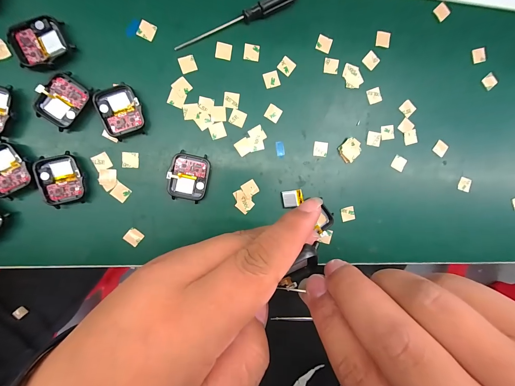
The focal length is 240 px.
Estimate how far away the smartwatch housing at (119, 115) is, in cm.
22.5
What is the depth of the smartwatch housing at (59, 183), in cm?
22.4
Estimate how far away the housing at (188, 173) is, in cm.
23.8
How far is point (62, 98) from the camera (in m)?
0.21
